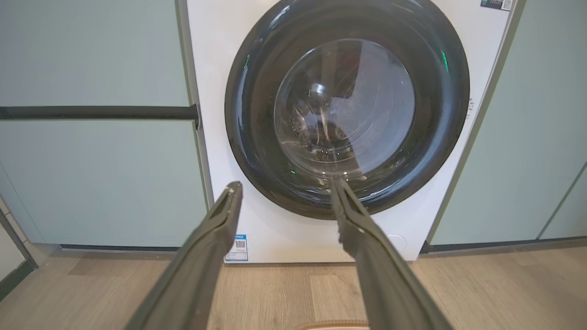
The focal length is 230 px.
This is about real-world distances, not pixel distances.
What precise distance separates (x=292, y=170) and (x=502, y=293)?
754 mm

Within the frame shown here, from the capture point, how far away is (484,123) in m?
0.52

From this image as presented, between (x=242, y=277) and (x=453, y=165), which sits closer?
(x=453, y=165)

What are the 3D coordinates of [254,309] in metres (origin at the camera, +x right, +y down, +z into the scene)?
(-0.101, 0.400, 0.586)

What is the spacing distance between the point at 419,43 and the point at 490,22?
165 mm

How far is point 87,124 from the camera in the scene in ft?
1.55

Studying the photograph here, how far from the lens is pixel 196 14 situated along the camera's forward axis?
1.258 ft

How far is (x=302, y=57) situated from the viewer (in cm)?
43.2

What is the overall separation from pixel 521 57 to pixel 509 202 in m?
0.43

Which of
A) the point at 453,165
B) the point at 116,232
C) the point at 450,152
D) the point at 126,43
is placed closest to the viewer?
the point at 126,43

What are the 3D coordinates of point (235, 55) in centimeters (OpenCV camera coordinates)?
(-10.6, -19.2, 41.5)

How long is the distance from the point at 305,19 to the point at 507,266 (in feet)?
3.31

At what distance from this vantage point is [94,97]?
1.468 ft

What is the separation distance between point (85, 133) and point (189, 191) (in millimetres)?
258

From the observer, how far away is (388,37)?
0.41 metres

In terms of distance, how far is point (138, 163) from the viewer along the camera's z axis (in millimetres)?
522

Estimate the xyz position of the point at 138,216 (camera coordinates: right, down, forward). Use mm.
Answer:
(-418, 157, 598)

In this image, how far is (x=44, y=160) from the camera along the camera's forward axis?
0.51m

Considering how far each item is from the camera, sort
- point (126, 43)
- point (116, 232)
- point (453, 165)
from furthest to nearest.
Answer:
point (116, 232) > point (453, 165) > point (126, 43)

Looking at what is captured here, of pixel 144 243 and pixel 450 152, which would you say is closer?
pixel 450 152

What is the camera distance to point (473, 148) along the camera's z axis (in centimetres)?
55.3

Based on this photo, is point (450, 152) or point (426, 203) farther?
point (426, 203)

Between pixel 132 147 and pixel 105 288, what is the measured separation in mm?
458
